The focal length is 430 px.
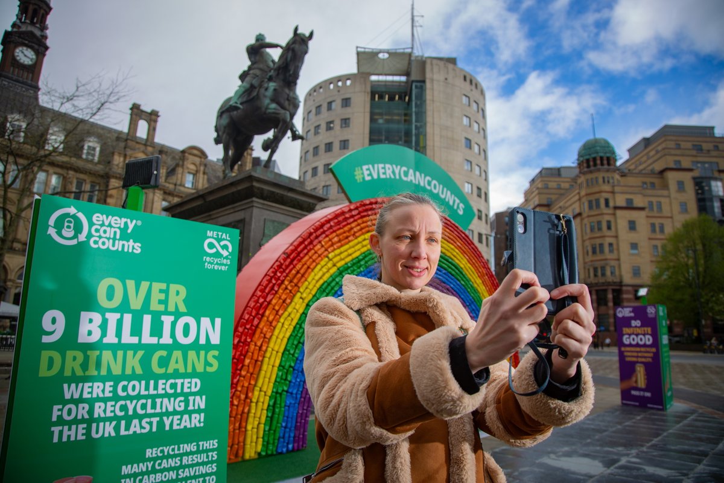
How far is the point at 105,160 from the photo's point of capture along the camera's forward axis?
30.6m

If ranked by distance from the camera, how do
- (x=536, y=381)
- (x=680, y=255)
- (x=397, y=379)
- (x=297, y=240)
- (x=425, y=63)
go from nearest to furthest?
1. (x=397, y=379)
2. (x=536, y=381)
3. (x=297, y=240)
4. (x=680, y=255)
5. (x=425, y=63)

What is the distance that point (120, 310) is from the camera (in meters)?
2.34

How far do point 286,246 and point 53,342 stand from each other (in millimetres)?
2013

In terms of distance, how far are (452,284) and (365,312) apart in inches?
163

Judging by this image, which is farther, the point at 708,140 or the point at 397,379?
the point at 708,140

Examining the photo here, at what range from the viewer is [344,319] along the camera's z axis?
138 centimetres

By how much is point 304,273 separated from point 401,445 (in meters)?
2.81

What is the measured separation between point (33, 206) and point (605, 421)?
8487mm

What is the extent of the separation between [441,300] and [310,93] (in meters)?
53.6

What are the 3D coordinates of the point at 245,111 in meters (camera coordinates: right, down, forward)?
(-1.82, -2.04, 6.67)

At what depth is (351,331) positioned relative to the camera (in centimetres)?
130

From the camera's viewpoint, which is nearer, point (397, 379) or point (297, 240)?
point (397, 379)

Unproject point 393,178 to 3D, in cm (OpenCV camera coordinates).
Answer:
(40, -80, 541)

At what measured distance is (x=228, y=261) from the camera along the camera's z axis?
285 cm

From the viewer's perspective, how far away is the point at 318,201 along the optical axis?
6332 millimetres

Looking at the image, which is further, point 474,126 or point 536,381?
point 474,126

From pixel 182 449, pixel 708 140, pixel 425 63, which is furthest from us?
pixel 708 140

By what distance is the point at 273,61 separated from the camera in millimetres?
6832

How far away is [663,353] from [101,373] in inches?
391

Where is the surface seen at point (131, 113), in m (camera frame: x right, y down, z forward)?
(-17.35, -9.66, 32.06)

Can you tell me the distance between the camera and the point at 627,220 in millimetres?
50094

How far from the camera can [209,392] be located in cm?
263
